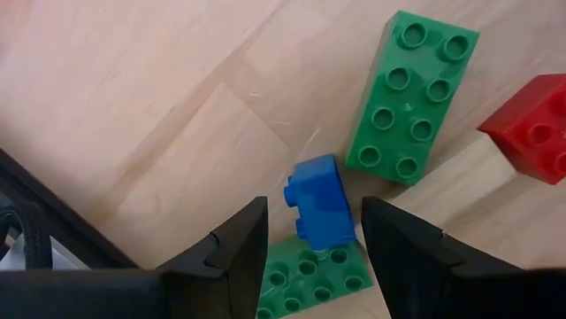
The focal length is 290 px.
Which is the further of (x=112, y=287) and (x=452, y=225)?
(x=452, y=225)

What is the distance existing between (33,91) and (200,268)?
0.16 metres

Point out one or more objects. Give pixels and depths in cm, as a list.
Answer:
- red block [535,128]: 11.1 cm
- longer green block [414,97]: 11.3 cm
- small blue block [320,206]: 11.6 cm

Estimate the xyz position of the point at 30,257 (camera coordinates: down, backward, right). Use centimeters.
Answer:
(4.6, -13.6, -12.2)

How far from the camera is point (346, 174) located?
0.14 m

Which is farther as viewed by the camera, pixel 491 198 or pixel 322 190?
pixel 491 198

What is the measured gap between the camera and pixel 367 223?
97mm

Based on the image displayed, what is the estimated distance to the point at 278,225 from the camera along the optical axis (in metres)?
0.15

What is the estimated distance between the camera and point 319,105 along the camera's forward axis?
0.448 ft

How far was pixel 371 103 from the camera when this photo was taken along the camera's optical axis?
115mm

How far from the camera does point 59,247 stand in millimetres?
152

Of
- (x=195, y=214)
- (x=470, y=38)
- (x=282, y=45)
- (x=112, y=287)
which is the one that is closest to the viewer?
(x=112, y=287)

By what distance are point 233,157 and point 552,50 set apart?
0.489ft

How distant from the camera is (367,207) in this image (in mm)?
96

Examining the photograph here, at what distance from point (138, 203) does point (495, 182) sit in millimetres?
180

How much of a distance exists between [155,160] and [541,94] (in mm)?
179

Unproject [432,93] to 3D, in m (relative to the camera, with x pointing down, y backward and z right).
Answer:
(-0.027, -0.112, 0.057)

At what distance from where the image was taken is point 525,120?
11.1 cm
